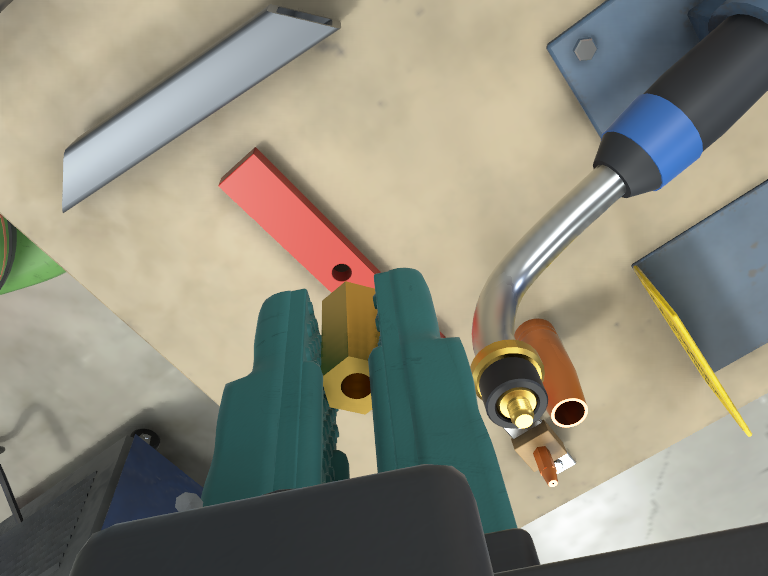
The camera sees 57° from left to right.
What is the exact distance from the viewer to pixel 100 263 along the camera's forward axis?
0.412m

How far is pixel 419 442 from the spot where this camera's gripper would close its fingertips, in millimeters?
58

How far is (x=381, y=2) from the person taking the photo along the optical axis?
352 mm

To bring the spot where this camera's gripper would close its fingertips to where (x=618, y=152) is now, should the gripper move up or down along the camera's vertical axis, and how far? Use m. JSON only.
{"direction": "up", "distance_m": 0.068}

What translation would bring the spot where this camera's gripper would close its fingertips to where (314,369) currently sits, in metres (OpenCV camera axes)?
(-0.006, 0.004, -0.032)

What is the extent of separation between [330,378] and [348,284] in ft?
0.097

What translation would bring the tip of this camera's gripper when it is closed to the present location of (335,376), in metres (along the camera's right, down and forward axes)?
(-0.003, 0.008, -0.017)

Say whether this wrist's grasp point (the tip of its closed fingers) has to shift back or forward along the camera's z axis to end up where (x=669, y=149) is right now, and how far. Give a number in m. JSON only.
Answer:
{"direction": "forward", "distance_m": 0.139}

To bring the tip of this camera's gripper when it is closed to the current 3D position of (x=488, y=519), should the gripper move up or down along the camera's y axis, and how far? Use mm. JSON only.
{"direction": "down", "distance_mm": 19}

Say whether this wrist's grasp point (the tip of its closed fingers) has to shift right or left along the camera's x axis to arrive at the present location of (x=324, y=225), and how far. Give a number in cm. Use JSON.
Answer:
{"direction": "left", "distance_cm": 2.6}

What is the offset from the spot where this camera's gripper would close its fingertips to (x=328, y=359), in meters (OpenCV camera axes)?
(-0.004, 0.004, -0.014)

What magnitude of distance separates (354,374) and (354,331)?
0.033 ft

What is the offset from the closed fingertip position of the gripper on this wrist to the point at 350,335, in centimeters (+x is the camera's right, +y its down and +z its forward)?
(0.0, 0.0, -1.3)

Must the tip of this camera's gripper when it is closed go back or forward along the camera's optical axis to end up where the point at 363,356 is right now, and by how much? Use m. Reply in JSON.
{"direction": "back", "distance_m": 0.018}

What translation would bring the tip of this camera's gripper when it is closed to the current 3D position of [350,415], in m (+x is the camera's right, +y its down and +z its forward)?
(-0.016, 0.076, 0.321)

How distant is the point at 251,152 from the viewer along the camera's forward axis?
37.9 centimetres

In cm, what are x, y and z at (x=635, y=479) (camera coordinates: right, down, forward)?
(61.2, 46.6, 172.8)

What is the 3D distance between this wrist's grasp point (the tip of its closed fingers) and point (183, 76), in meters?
0.231

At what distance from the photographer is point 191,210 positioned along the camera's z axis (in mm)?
399
